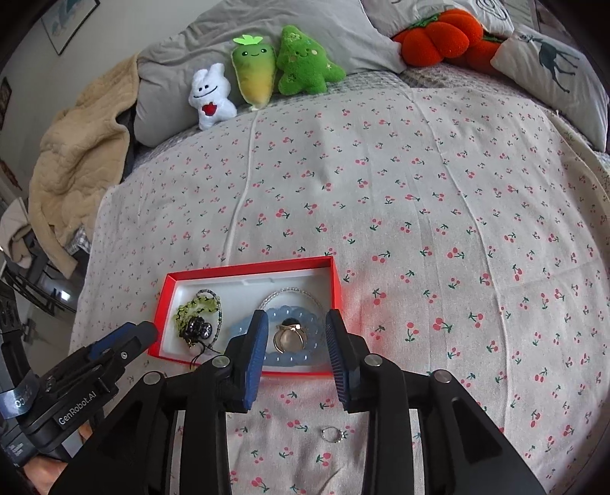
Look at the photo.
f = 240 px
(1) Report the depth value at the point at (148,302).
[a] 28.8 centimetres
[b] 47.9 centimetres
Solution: [a]
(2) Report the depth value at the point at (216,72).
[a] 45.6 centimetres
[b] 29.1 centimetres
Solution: [a]
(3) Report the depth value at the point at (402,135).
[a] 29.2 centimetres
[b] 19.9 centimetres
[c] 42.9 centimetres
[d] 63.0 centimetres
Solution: [a]
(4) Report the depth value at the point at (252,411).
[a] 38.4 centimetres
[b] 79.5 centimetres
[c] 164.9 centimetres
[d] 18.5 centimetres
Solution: [d]
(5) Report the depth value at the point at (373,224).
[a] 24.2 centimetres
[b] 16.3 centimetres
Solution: [a]
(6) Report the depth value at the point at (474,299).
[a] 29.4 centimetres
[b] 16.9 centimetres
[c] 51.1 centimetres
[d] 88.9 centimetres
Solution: [b]
